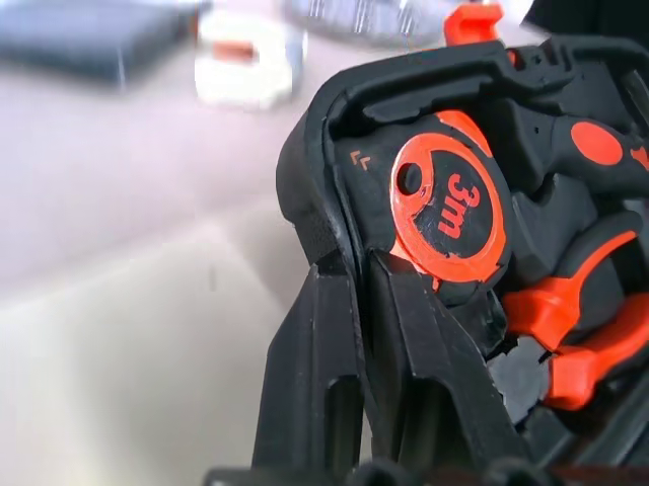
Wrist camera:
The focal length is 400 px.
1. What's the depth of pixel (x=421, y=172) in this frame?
About 0.11 m
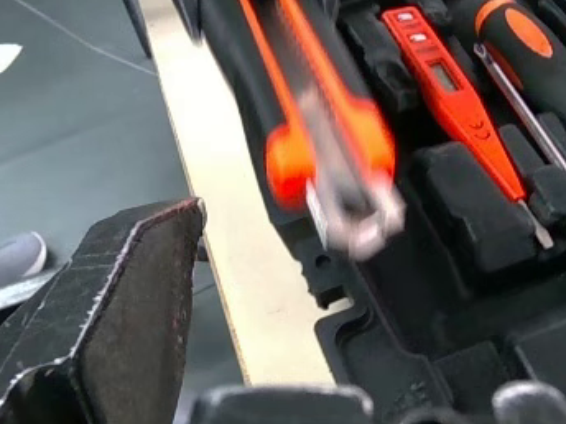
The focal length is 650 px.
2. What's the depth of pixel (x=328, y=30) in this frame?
About 0.19 m
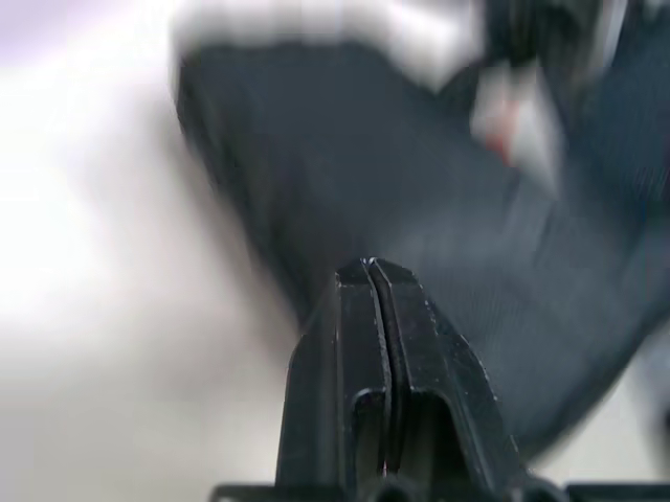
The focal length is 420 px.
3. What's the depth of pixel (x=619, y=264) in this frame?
About 0.15 m
